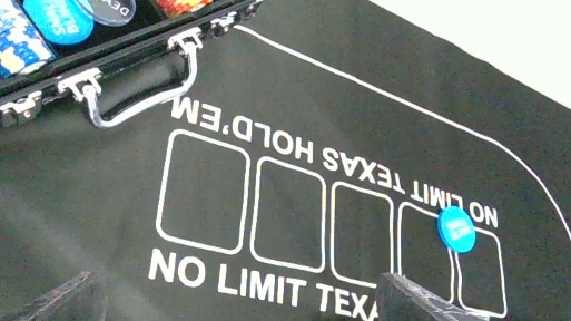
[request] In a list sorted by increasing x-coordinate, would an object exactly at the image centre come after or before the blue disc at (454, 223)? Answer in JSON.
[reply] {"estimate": "before"}
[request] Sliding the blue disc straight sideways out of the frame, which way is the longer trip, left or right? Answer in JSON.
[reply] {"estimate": "left"}
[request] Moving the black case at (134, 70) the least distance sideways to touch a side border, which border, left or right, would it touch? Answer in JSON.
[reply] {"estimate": "left"}
